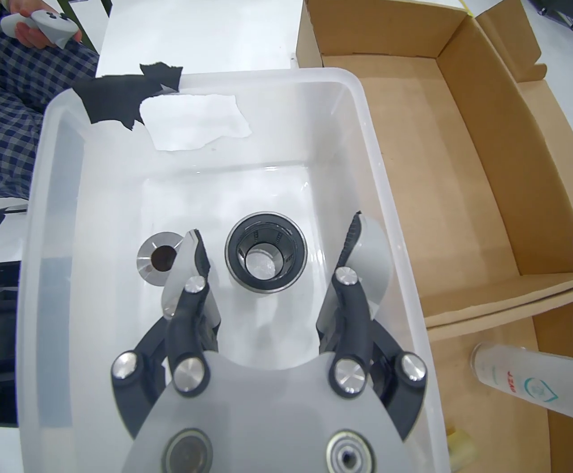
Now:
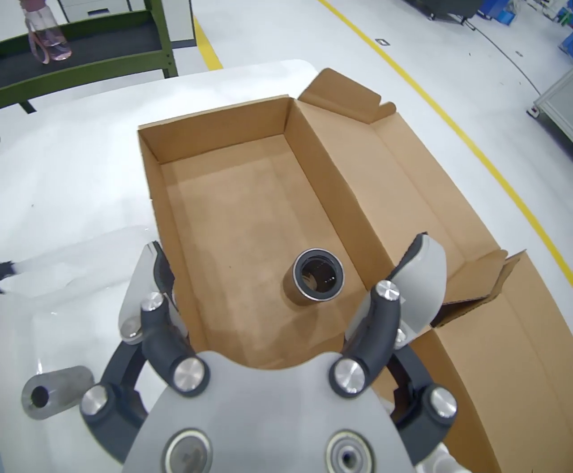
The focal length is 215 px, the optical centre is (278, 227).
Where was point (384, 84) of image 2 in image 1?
hidden
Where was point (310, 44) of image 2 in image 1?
hidden
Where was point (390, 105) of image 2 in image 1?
[541, 69]
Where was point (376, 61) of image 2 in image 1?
hidden
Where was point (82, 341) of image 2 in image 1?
[203, 217]
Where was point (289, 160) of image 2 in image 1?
[441, 88]
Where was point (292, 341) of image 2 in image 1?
[431, 278]
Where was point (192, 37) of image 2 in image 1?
out of view
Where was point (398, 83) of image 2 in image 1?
hidden
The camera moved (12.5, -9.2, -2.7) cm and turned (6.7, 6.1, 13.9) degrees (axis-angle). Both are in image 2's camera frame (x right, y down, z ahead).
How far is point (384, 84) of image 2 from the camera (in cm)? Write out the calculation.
Same point in image 1: hidden, so can't triangulate
Estimated depth ≈ 151.6 cm
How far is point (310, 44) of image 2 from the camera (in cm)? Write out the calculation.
Same point in image 1: hidden, so can't triangulate
Estimated depth ≈ 162.7 cm
